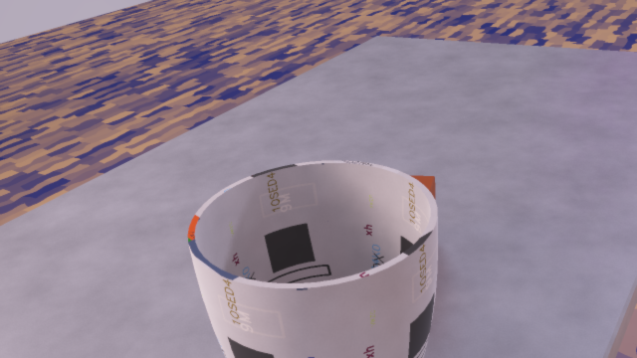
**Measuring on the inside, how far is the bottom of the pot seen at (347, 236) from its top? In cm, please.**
11.3 cm

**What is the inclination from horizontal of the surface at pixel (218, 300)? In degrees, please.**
88 deg

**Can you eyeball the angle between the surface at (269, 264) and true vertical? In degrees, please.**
7 deg

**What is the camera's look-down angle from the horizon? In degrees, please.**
26 deg

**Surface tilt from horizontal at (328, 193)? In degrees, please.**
88 deg

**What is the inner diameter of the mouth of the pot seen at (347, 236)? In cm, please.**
12.4 cm

